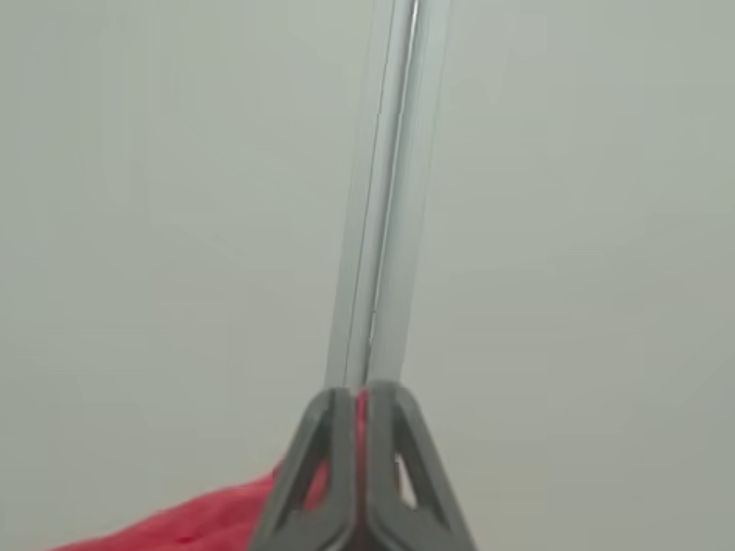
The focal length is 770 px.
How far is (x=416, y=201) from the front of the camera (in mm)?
703

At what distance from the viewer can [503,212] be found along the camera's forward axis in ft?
2.230

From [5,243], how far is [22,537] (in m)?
0.303

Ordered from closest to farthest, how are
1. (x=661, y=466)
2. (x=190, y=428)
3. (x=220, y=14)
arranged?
(x=661, y=466), (x=190, y=428), (x=220, y=14)

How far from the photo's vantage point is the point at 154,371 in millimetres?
735

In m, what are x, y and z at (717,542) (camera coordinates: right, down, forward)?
(0.272, 0.209, 0.592)

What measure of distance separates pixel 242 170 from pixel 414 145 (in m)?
0.169

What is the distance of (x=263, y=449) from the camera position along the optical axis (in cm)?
69.6

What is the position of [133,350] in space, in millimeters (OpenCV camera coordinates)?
(-232, 75, 744)

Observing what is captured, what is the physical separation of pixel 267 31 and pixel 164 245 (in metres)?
0.233

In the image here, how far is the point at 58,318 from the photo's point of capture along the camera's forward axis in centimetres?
76.7

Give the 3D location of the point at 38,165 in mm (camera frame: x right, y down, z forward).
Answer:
(-347, -114, 804)

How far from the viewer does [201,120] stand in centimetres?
77.0

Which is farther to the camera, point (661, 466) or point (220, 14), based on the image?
point (220, 14)

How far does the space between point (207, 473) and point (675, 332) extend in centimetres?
43.0

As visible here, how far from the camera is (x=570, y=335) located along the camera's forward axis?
0.647m

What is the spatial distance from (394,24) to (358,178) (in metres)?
0.149

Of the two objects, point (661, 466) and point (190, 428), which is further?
point (190, 428)

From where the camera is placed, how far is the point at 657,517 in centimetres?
60.5

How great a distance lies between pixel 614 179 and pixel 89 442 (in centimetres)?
54.5

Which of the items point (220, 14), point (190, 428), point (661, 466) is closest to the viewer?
point (661, 466)

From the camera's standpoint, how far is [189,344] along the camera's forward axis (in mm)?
731
